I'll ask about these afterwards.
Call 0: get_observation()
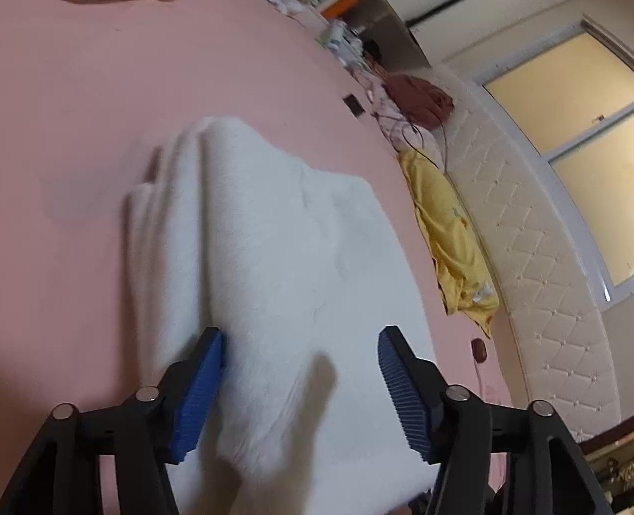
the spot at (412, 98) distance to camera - 117.3 cm
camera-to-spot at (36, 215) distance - 10.7 cm
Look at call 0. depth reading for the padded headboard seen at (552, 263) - 86.0 cm
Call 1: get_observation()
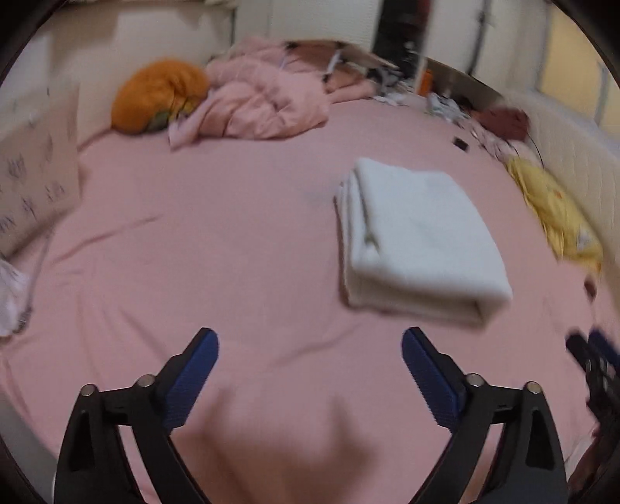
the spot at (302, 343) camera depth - 22.9 cm
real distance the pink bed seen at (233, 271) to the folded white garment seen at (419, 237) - 22.0 cm
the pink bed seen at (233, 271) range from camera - 27.4 cm
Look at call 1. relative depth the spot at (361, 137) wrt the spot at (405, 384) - 40.4 cm
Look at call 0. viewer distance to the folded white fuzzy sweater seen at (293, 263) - 14.8 cm
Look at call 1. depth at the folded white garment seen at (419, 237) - 25.0 cm
